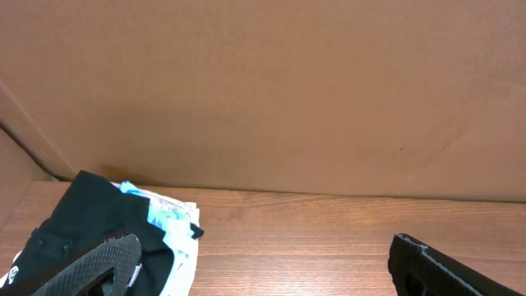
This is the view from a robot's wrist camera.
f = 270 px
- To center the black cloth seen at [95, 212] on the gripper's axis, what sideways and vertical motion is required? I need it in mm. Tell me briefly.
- It's 277 millimeters to the left and 214 millimeters down.
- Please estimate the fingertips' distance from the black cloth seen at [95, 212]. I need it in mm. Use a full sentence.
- The black cloth seen at [95, 212] sits 445 millimeters from the gripper's fingertips.
